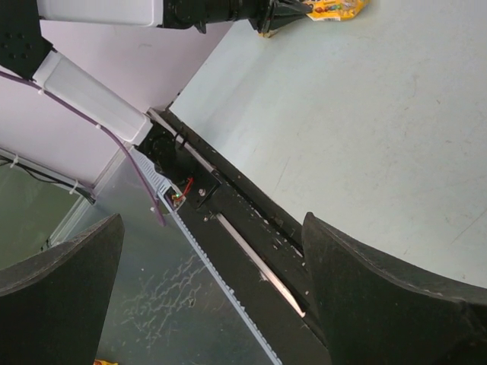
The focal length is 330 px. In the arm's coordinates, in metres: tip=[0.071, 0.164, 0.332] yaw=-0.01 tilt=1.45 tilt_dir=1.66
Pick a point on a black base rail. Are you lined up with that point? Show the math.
Black base rail: pixel (255, 229)
Going straight down, the gripper lands at: (392, 310)
Error right in the picture ≈ -0.172 m
Error up in the picture ≈ 0.142 m
Picture right, in the arm's axes = (cos(yaw), sin(yaw)) = (cos(-0.01), sin(-0.01)) = (1.000, -0.010)
Picture up, in the arm's axes = (-sin(yaw), cos(yaw)) = (0.010, 1.000)
Move = error right * picture right + error up * picture up = -0.172 * (1.000, -0.010) + 0.142 * (0.010, 1.000) = (-0.171, 0.144) m
New position = tip + move = (0.071, 0.164) + (-0.171, 0.144) = (-0.100, 0.308) m
Length of the move = sqrt((-0.171)^2 + 0.144^2) = 0.224 m
Lined up (within 0.02 m)? 0.224 >= 0.02, so no
